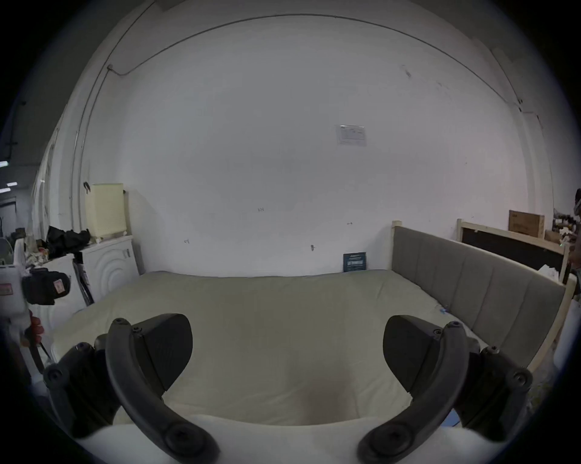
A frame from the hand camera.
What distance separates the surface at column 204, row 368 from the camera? 39.2 cm
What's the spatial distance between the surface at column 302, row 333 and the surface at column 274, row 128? 123.4 cm
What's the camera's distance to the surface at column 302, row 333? 58.7 cm
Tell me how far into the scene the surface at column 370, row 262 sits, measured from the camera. 119.5 cm
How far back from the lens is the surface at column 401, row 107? 98.9 cm
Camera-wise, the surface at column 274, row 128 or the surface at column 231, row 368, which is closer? The surface at column 231, row 368
